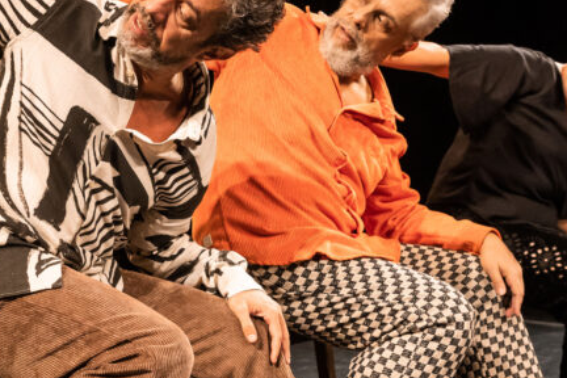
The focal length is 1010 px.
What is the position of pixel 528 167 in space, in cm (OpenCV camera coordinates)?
(62, -5, 260)

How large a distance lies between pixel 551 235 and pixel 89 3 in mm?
1431

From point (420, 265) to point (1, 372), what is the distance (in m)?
1.13

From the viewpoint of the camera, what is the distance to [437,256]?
2309 millimetres

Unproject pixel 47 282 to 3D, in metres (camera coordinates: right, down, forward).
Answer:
(-0.34, 0.14, 1.44)

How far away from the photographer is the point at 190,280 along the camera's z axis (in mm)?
1766

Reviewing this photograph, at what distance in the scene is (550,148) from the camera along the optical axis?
259 centimetres

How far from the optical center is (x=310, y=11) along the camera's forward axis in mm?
2332

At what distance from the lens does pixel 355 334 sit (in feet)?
6.32

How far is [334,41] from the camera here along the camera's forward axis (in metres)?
2.13

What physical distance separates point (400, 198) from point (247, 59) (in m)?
0.52

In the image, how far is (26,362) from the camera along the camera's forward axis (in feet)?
4.66

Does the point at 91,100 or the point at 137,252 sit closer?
the point at 91,100

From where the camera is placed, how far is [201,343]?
1627mm

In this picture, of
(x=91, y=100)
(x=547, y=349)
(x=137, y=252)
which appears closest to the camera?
(x=91, y=100)

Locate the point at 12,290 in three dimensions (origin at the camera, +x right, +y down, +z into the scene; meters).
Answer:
(-0.39, 0.15, 1.42)

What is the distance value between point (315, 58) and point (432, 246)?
531mm

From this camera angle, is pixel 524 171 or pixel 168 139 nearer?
pixel 168 139

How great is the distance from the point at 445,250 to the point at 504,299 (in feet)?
0.59

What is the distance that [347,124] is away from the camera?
2.17 meters

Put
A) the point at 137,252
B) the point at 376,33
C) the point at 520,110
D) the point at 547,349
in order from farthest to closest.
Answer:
the point at 547,349
the point at 520,110
the point at 376,33
the point at 137,252

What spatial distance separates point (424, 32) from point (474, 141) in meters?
0.51

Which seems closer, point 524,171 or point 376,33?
point 376,33
